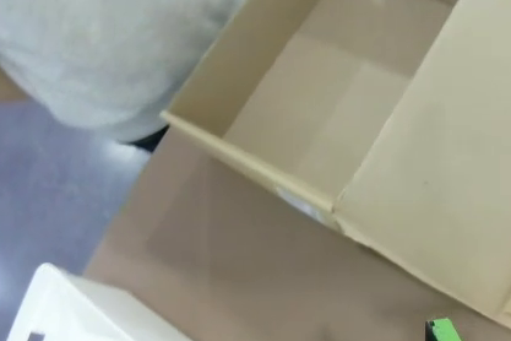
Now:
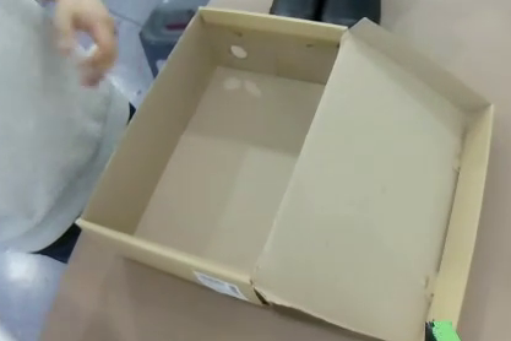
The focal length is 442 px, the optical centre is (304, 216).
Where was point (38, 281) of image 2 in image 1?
[133, 165]
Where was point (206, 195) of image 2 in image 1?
[308, 104]
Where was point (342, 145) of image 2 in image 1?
[463, 75]
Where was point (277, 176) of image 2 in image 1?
[387, 95]
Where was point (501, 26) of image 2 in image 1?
out of view
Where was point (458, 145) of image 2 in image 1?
out of view
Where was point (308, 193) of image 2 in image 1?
[416, 121]
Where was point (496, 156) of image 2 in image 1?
out of view
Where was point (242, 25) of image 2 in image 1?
out of view
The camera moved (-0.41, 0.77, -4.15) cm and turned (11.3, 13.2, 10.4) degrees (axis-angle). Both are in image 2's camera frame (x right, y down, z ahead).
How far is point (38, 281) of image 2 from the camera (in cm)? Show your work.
Same point in image 1: (133, 165)
Lens distortion: too large to triangulate
Estimated depth ≈ 148.9 cm
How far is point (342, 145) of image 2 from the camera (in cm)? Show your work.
Same point in image 1: (463, 75)
Lens distortion: too large to triangulate
Estimated depth ≈ 43.7 cm
